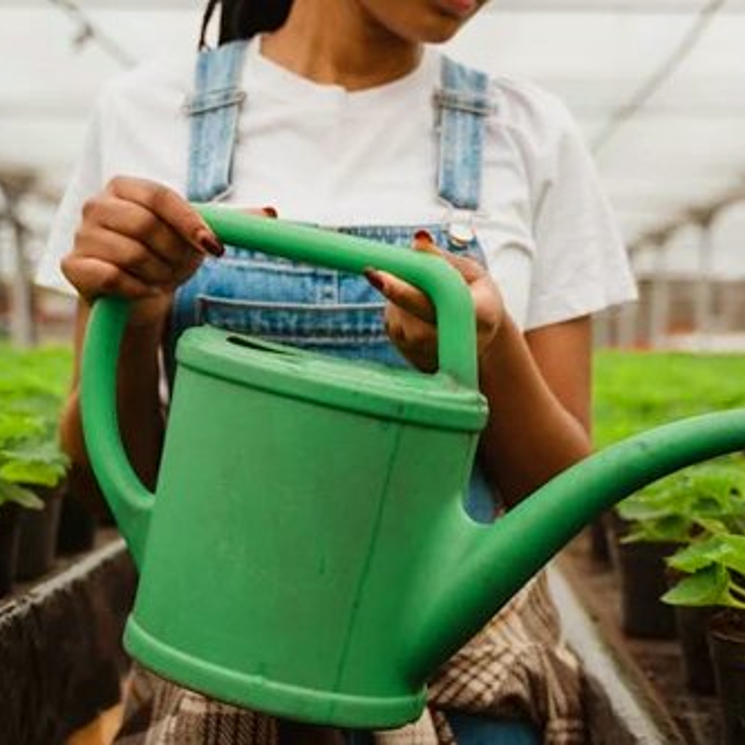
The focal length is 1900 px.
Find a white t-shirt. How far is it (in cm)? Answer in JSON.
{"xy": [376, 173], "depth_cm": 190.9}
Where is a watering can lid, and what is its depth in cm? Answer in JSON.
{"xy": [334, 379], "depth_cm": 127.7}
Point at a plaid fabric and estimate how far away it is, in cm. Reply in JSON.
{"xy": [461, 685], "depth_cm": 167.2}
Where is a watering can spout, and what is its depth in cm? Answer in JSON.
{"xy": [623, 477], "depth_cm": 131.4}
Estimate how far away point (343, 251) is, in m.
1.354
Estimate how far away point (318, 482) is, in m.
1.290
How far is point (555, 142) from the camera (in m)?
1.944
